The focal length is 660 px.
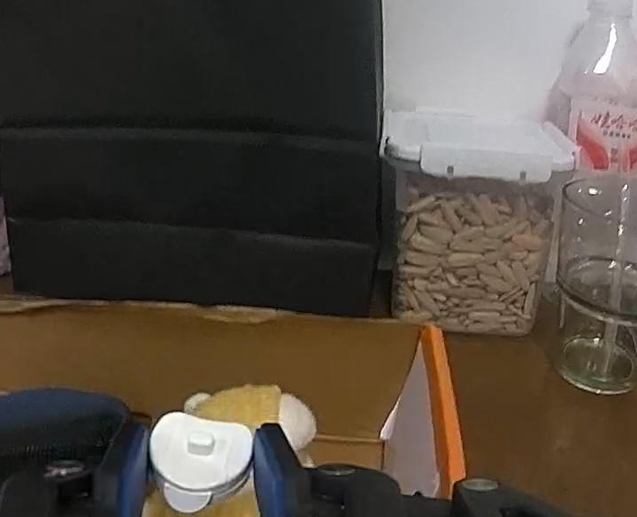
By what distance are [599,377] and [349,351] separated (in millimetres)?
173

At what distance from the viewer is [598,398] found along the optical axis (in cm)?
36.3

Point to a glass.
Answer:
(615, 292)

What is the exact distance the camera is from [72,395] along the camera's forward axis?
19.8 centimetres

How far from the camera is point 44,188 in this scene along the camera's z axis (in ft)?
1.369

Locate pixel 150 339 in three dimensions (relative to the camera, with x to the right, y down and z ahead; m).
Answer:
(-0.080, 0.039, 0.306)

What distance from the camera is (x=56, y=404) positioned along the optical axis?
19.2cm

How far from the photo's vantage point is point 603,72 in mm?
404

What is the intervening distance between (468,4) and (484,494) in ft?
1.392

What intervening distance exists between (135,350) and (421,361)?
0.450 feet

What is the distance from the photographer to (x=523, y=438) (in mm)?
328

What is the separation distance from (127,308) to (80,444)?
4.78 inches

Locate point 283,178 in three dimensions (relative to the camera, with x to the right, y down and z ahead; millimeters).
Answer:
(-20, -48, 392)

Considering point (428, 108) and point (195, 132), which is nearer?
point (195, 132)

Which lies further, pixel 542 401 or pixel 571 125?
pixel 571 125

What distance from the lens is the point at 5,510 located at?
74 mm

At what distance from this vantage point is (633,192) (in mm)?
392
